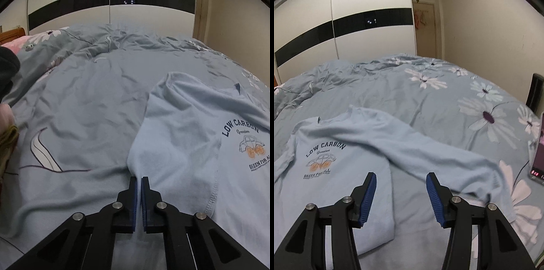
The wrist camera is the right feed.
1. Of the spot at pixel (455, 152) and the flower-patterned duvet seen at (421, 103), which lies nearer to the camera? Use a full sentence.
Checking the spot at pixel (455, 152) against the flower-patterned duvet seen at (421, 103), the one with less depth is the spot at pixel (455, 152).
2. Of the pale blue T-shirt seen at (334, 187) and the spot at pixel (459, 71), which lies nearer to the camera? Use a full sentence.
Checking the pale blue T-shirt seen at (334, 187) against the spot at pixel (459, 71), the one with less depth is the pale blue T-shirt seen at (334, 187).
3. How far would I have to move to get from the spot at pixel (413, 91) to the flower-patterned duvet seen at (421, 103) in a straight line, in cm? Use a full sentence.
The distance from the spot at pixel (413, 91) to the flower-patterned duvet seen at (421, 103) is 9.3 centimetres.
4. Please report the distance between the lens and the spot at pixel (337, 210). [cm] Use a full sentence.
The z-distance from the camera to the spot at pixel (337, 210) is 5.8 centimetres.
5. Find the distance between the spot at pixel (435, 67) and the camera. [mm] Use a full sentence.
Looking through the camera, the spot at pixel (435, 67) is about 827 millimetres away.
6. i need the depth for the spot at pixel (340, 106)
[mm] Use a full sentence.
The z-distance from the camera to the spot at pixel (340, 106) is 436 millimetres.
